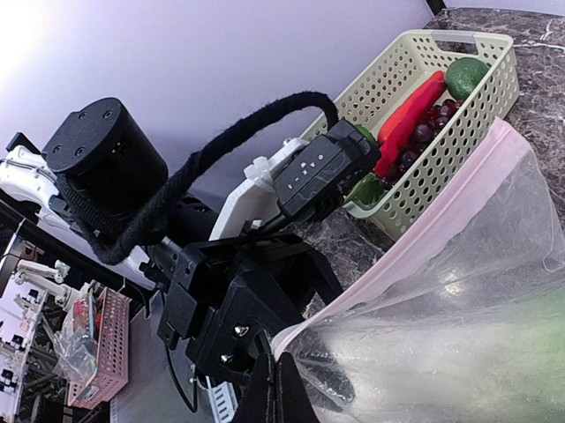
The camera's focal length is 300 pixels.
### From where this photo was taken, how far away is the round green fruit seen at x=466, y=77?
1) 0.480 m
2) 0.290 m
2) 0.290 m

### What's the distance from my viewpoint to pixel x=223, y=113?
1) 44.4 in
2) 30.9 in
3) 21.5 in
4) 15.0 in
3) 21.5 in

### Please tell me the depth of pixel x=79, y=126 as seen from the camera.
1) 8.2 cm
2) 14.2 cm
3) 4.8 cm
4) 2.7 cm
2) 14.2 cm

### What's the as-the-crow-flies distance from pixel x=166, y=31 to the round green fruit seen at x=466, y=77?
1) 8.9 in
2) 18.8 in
2) 18.8 in

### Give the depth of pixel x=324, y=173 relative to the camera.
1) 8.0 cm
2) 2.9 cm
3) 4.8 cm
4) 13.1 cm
4) 13.1 cm

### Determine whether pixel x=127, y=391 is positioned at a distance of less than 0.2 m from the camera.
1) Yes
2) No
2) No

